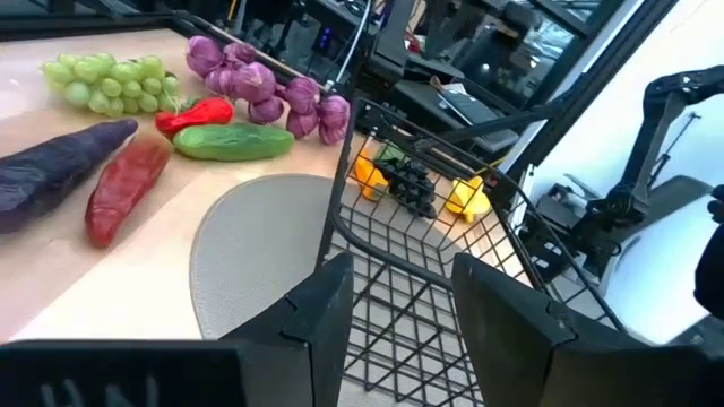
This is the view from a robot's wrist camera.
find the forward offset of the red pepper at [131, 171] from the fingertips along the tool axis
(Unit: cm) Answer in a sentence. The gripper's remaining advance to be level with the red pepper at [131, 171] is 18.6 cm.
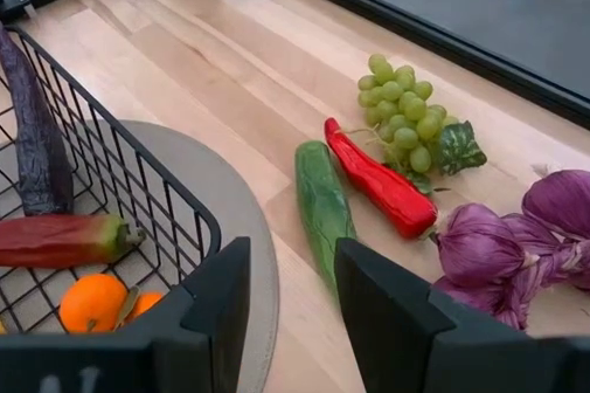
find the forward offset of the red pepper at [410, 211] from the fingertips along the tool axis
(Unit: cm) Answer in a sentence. The gripper's remaining advance to be level with the red pepper at [410, 211] is 17.0 cm.
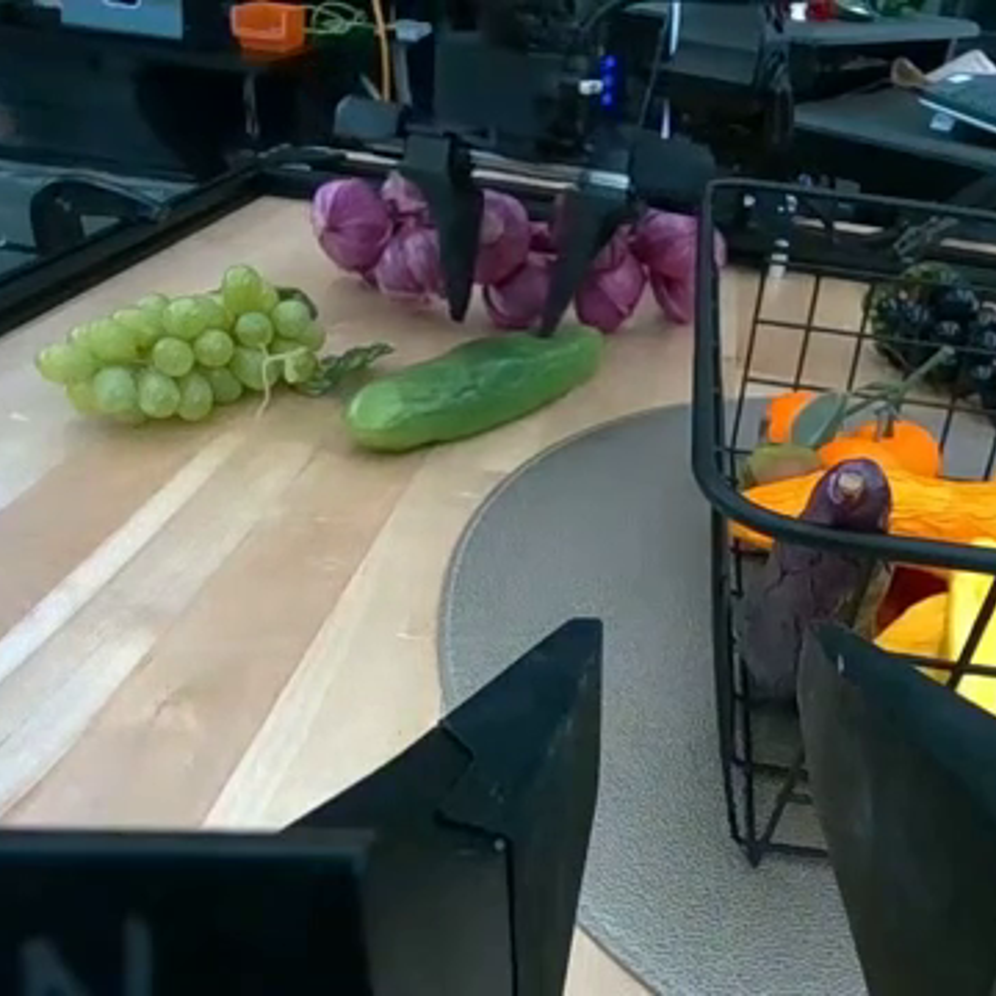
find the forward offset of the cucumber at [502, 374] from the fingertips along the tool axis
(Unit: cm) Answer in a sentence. The gripper's remaining advance to be level with the cucumber at [502, 374] is 33.9 cm.
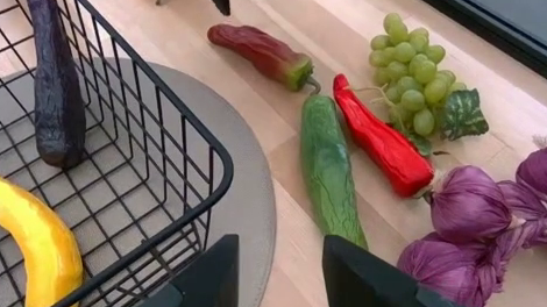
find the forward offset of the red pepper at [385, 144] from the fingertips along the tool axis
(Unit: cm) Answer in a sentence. The gripper's remaining advance to be level with the red pepper at [385, 144] is 21.1 cm.
